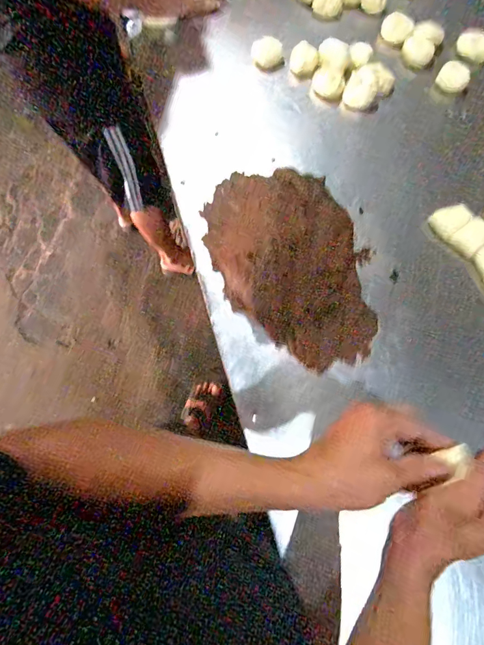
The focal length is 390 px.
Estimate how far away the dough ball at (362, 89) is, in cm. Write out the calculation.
Edge pixels: (362, 66), (362, 111)
Physical size: about 8.3 cm
Size in the image = 111 - 66 = 45 px
Depth = focal length * physical size / size in the image = 390 * 8.3 / 45 = 71.9 cm
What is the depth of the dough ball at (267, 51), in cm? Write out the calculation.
Edge pixels: (267, 35), (267, 71)
Physical size: about 6.8 cm
Size in the image = 71 - 35 = 36 px
Depth = focal length * physical size / size in the image = 390 * 6.8 / 36 = 73.7 cm
